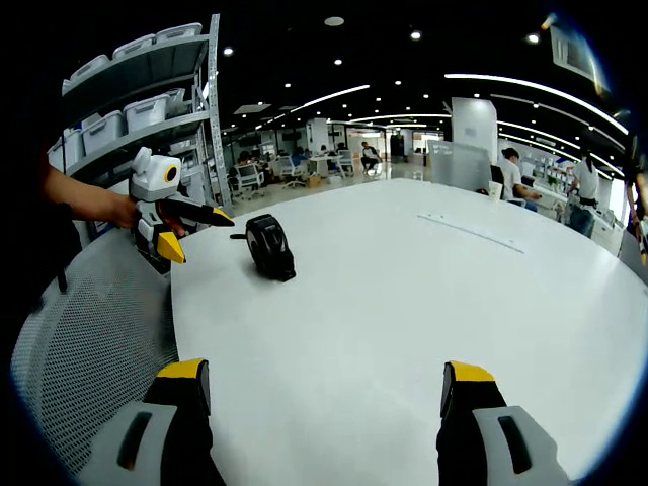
Of the two, point [399, 146] and point [368, 318], which is closest to the camera?
Answer: Point [368, 318]
Point [495, 153] or point [395, 363]: which one is nearer the camera?
Answer: Point [395, 363]
is the camera less than 200 centimetres away from point [458, 182]
Answer: Yep
